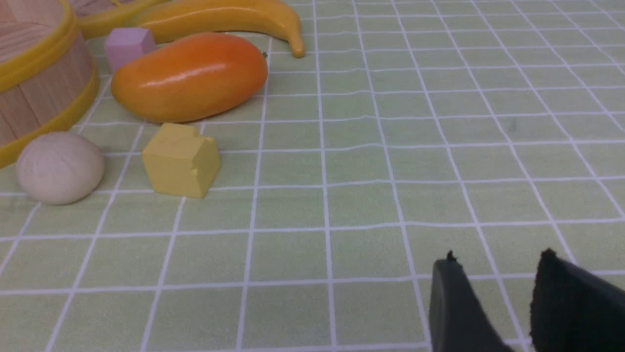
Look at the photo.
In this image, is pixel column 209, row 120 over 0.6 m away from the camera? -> no
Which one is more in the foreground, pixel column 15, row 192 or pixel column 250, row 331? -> pixel column 250, row 331
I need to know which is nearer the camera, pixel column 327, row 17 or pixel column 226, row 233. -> pixel column 226, row 233
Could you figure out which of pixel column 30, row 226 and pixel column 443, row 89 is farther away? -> pixel column 443, row 89
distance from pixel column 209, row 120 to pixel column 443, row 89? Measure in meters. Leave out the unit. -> 0.206
